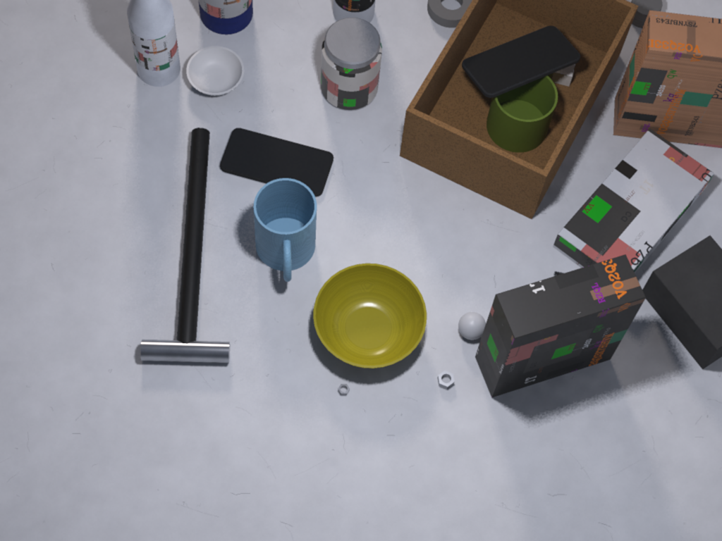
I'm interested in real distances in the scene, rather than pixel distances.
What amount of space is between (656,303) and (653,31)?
0.349 meters

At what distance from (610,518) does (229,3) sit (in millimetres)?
852

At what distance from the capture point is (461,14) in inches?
78.59

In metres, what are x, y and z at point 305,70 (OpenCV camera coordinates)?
(-0.078, -0.280, 1.967)

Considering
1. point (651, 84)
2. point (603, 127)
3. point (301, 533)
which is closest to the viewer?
point (301, 533)

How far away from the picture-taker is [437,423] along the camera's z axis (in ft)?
5.769

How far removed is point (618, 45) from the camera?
73.94 inches

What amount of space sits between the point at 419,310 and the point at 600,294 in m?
0.261

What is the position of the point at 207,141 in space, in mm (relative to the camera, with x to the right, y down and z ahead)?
(-207, -174, 1891)

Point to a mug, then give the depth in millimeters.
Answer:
[285, 215], 1859 millimeters

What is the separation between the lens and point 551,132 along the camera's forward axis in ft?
6.366

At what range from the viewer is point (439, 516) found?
5.606 feet

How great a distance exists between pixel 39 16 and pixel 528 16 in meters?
0.697

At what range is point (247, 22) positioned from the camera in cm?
198.5

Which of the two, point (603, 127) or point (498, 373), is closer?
point (498, 373)

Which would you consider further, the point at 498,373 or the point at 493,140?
the point at 493,140

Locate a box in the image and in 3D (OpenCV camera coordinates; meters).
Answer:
[634, 205], at (0.362, -0.086, 1.856)

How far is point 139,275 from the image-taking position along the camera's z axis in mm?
1825

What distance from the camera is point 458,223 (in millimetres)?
1878
